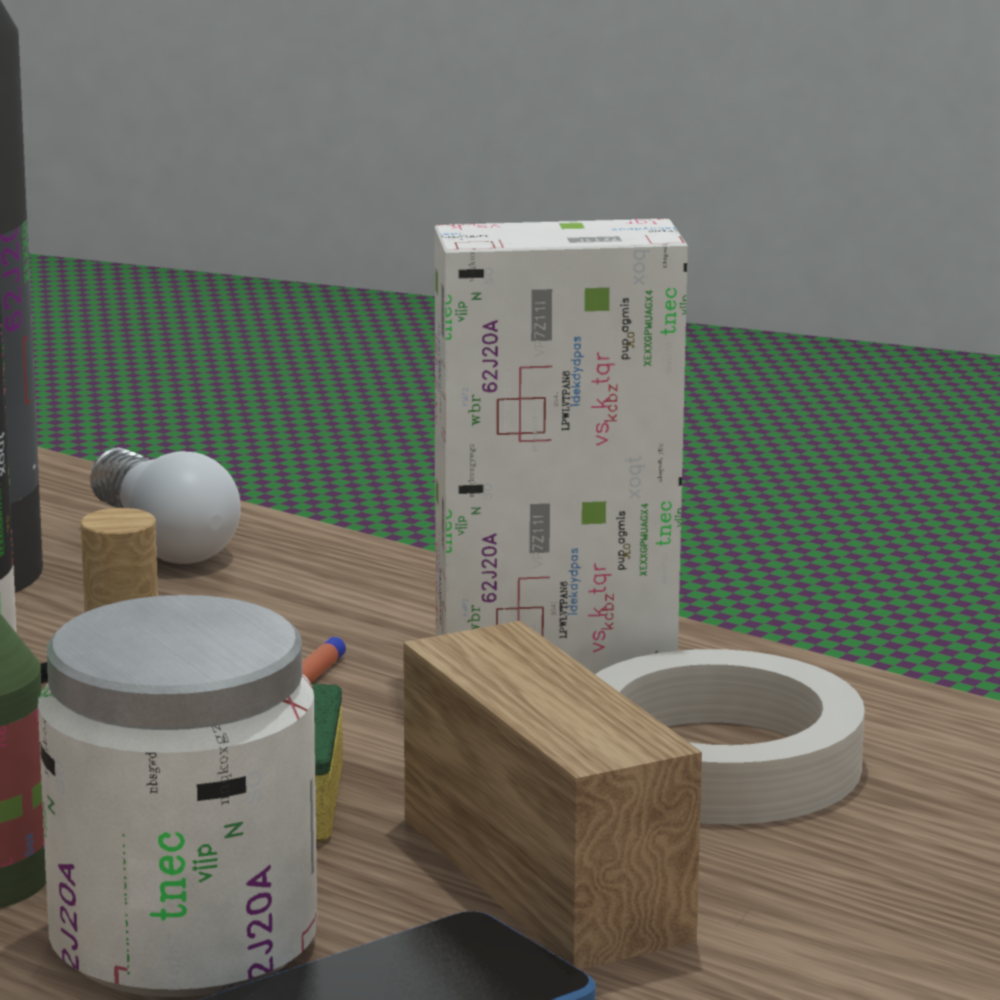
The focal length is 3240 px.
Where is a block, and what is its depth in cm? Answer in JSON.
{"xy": [552, 793], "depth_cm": 104.2}
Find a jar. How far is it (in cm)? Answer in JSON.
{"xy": [178, 795], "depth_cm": 100.0}
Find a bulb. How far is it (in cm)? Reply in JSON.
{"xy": [175, 499], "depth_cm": 137.0}
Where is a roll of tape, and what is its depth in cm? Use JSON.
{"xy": [760, 702], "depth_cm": 123.0}
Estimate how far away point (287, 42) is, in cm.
414.6
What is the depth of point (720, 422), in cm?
369.7
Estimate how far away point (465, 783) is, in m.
1.10
